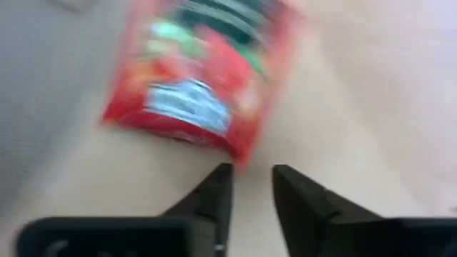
planar end effector move to the red tea sachet @ x=196, y=78: 24 mm to the left, 42 mm up
